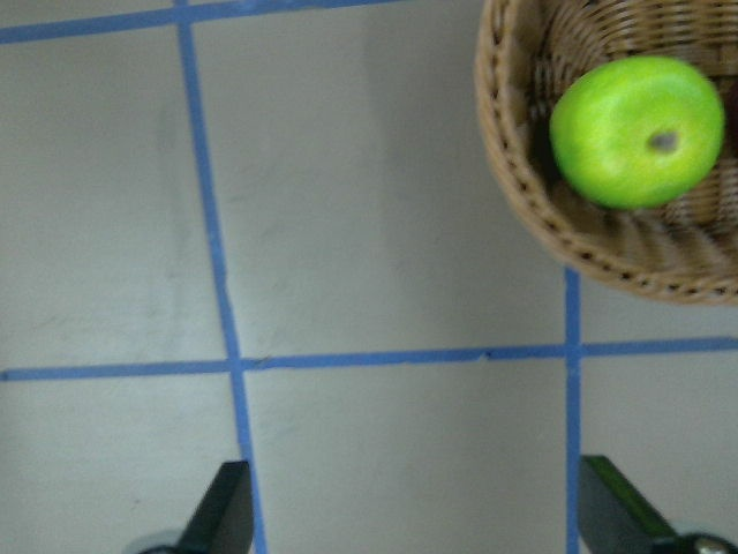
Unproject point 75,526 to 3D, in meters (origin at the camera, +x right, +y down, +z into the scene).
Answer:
(-0.235, 0.198, 0.423)

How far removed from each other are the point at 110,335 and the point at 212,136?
161 mm

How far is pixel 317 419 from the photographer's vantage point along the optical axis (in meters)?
0.387

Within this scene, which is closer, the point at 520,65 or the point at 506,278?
the point at 520,65

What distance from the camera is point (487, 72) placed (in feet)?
0.880

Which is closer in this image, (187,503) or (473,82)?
(473,82)

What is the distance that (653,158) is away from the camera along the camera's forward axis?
11.00 inches

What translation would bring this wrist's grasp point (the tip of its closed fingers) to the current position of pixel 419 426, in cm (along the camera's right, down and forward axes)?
(2.2, 4.9, 22.2)

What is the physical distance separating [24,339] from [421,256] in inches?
11.61

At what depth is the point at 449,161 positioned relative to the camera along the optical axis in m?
0.341

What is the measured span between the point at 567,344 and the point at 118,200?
0.319m

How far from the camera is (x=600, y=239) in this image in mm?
299

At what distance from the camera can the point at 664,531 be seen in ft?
0.361

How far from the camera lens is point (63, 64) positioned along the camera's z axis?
0.346 m

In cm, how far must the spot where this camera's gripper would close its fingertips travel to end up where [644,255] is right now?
21.1

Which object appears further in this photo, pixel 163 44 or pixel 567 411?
pixel 567 411

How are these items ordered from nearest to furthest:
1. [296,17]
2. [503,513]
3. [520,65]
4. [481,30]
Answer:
[481,30]
[520,65]
[296,17]
[503,513]

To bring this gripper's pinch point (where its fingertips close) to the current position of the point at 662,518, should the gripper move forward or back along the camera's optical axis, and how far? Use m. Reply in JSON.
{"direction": "back", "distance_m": 0.048}

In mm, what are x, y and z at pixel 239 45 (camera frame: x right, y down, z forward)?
(-83, -145, 336)

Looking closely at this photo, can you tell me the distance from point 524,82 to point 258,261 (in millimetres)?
201

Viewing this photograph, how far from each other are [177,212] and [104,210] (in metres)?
0.051

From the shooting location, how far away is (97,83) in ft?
1.139

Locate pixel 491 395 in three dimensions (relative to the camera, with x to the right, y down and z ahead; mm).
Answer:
(84, 82, 373)

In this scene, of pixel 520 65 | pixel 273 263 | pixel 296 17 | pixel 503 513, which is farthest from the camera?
pixel 503 513

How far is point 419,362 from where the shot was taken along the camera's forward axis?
372 mm

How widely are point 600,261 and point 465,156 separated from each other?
0.110 m

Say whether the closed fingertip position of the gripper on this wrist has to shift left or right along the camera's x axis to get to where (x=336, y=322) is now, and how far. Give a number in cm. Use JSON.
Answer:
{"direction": "left", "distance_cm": 3.6}
